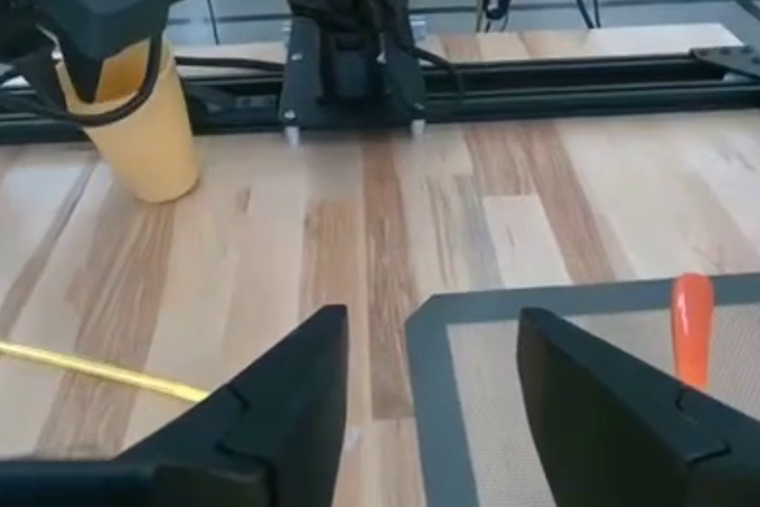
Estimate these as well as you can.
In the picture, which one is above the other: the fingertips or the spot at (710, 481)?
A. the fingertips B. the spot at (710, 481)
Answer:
A
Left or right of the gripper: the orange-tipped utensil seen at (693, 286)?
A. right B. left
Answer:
A
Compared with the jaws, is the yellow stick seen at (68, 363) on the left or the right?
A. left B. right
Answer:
A
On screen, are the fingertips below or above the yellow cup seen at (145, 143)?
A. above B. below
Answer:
B
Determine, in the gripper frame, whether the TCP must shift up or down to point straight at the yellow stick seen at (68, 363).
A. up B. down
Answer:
B
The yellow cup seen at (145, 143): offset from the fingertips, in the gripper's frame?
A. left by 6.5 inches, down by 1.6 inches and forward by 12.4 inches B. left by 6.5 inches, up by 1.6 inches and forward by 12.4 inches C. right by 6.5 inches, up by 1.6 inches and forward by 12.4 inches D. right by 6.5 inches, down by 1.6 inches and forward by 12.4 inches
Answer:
A
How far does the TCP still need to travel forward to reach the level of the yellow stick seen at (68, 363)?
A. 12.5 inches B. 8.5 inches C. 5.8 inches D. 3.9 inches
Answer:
B
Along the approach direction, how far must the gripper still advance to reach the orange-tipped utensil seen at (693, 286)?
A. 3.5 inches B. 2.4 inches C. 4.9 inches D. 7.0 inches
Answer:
C
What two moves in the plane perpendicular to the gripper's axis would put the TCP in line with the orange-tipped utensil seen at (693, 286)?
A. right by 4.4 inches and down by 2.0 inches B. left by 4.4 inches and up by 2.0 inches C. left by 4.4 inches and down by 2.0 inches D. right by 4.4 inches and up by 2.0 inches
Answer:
A
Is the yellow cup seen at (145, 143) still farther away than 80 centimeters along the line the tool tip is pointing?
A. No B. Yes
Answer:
A
